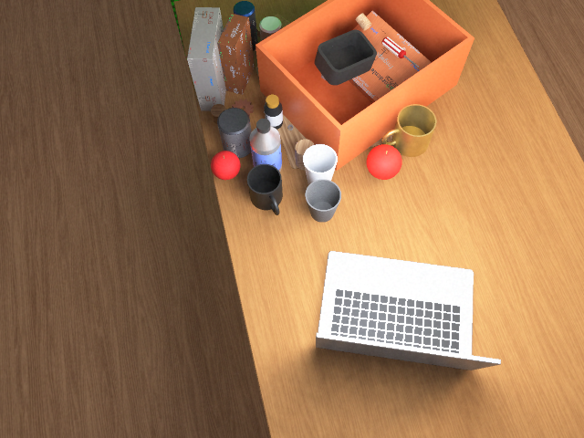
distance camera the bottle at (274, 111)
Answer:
4.5 ft
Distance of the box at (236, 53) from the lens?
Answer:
4.4 ft
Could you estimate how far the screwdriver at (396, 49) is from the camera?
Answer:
4.5 ft
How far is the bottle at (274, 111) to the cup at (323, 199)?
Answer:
0.8 ft
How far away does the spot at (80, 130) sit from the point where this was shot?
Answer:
7.6 ft
